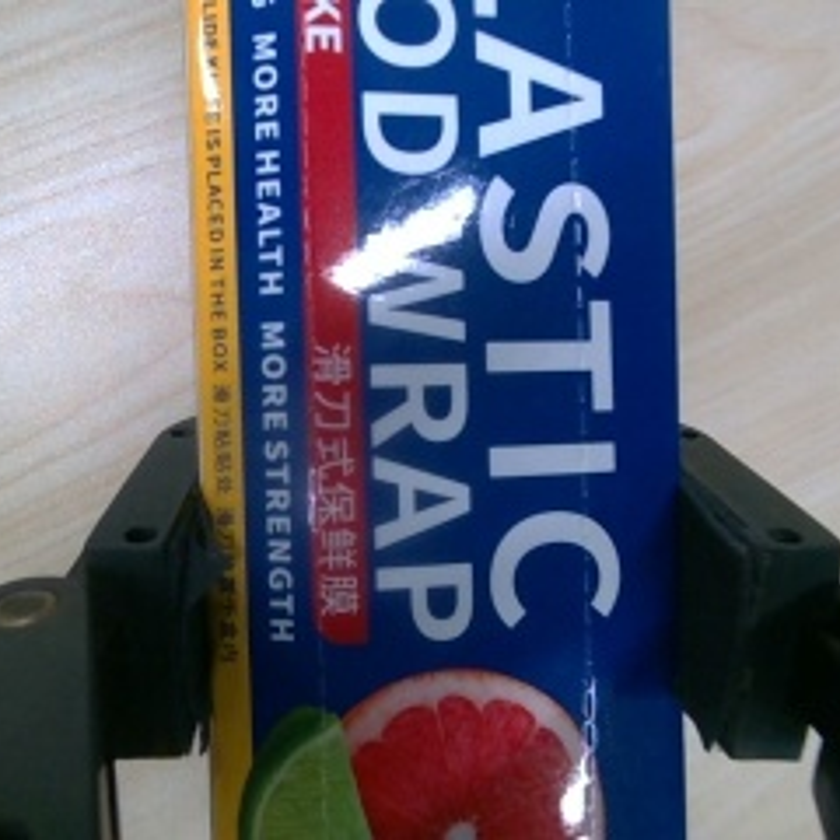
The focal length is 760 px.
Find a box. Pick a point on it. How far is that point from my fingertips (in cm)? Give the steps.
Where the fingertips would meet: at (415, 470), depth ≈ 11.4 cm
Box: at (435, 173), depth ≈ 8.3 cm
Ahead = object depth - fingertip depth = 8.3 - 11.4 = -3.1 cm
Right of the fingertips ≈ 0.0 cm
Down from the fingertips ≈ -3.5 cm
Straight-line distance = √(ahead² + right² + down²) = √((-3.1)² + 0.0² + (-3.5)²) = 4.7 cm
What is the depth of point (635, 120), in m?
0.09
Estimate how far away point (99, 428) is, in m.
0.15
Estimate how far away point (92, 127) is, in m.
0.14
